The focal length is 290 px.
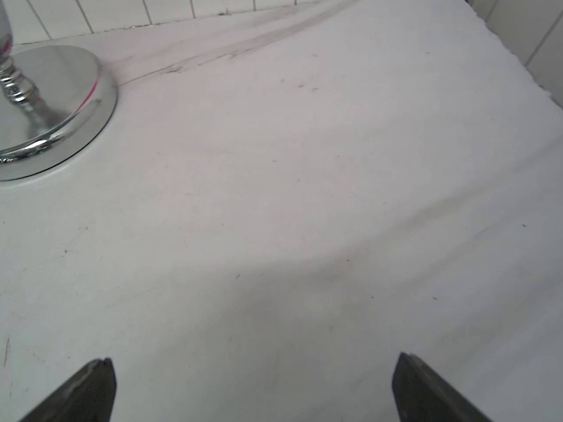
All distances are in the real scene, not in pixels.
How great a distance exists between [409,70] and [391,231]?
166 millimetres

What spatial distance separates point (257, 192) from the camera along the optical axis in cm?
20.8

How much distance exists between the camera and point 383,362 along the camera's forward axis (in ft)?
0.502

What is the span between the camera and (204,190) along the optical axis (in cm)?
20.9

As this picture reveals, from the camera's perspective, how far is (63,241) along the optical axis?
7.35 inches

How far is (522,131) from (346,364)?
212mm

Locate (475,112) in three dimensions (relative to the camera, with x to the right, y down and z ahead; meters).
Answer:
(0.152, -0.073, 0.250)

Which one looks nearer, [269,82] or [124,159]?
[124,159]

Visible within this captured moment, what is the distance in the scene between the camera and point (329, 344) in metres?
0.157

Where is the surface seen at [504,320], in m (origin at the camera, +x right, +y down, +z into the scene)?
(0.114, 0.052, 0.165)

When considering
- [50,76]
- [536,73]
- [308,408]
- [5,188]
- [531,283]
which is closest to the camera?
[308,408]

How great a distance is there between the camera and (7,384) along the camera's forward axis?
0.466 feet

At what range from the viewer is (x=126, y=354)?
0.496 feet

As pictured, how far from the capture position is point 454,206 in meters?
0.202

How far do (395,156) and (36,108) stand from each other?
11.44 inches

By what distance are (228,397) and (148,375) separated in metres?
0.043

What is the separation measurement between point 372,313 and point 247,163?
0.127 meters

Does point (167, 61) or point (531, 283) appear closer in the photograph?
point (531, 283)

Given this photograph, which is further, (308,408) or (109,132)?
(109,132)

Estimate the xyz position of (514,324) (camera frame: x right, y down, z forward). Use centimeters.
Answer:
(11.8, 5.4, 16.4)

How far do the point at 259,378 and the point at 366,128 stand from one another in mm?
184

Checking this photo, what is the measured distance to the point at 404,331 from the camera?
161 mm

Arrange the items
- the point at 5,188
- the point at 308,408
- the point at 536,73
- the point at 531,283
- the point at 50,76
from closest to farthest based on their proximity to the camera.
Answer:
the point at 308,408 < the point at 531,283 < the point at 5,188 < the point at 50,76 < the point at 536,73
